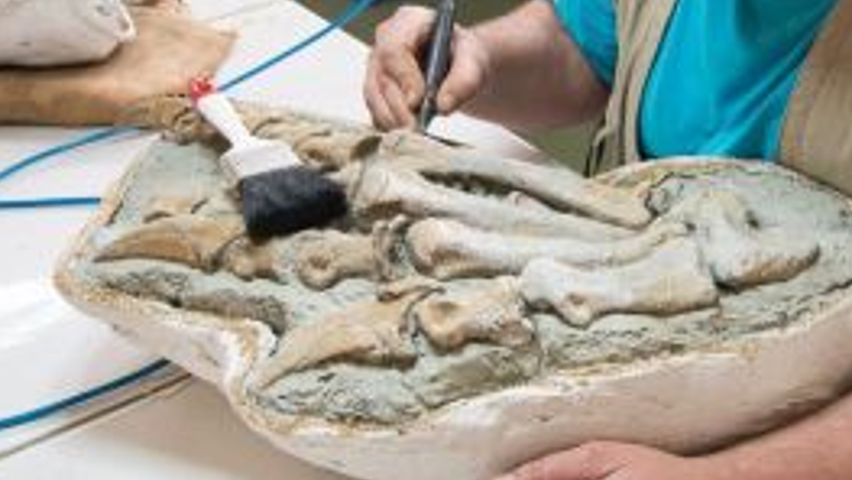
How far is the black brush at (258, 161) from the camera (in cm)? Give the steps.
Edges: (207, 80), (273, 238)
Physical size parallel to the image plane ≈ 13.6 cm
Size in pixels = √((273 - 207)² + (238 - 80)²) = 171 px
Focal length ≈ 1340 px
Distance from the camera = focal length · physical size / size in pixels = 1340 · 13.6 / 171 = 106.6 cm
